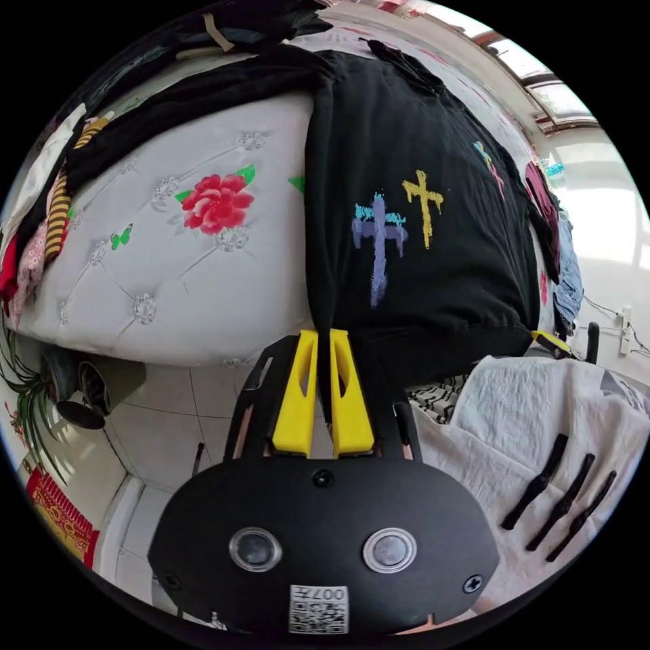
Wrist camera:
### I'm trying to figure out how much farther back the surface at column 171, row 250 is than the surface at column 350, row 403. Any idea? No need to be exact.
0.06 meters

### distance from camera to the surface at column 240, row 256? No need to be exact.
0.15 meters

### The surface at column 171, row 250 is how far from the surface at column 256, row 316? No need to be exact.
0.11 meters

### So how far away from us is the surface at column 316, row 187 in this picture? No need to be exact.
0.15 meters

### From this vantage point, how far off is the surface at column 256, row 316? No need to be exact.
0.16 meters

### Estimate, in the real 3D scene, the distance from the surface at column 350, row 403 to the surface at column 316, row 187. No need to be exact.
0.19 meters

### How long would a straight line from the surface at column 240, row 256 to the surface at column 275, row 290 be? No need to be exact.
0.05 meters

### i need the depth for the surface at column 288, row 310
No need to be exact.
0.17 meters

